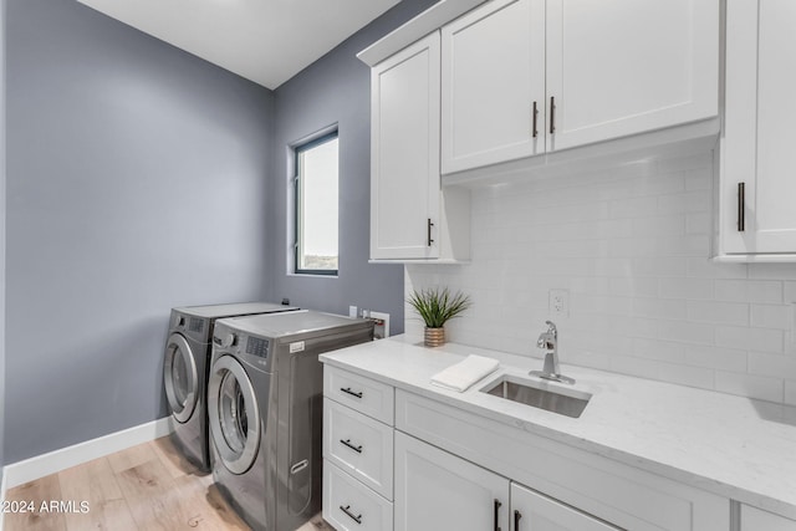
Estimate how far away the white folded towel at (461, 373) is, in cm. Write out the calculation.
Edge pixels: (431, 379), (499, 361)
Physical size ~ 26.5 cm
Size in pixels = sqrt((499 - 431)**2 + (379 - 361)**2) = 70 px
Focal length ~ 340 px
Distance = focal length * physical size / size in pixels = 340 * 26.5 / 70 = 128.7 cm
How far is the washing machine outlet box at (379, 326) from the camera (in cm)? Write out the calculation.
Edge pixels: (379, 312), (379, 339)
Physical size ~ 17.7 cm
Size in pixels = 339 - 312 = 27 px
Distance = focal length * physical size / size in pixels = 340 * 17.7 / 27 = 222.9 cm
